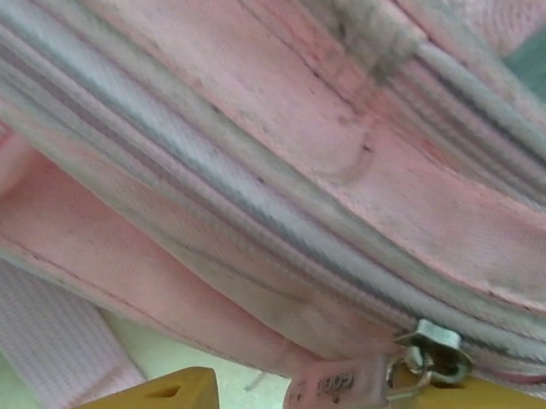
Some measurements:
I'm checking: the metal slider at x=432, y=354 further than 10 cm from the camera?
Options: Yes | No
No
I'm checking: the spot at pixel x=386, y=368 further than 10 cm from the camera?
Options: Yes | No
No
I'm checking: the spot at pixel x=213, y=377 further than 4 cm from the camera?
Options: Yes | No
Yes
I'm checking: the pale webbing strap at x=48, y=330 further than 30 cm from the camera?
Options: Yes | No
No
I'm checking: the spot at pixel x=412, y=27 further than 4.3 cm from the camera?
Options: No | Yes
Yes
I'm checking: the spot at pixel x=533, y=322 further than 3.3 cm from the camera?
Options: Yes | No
Yes
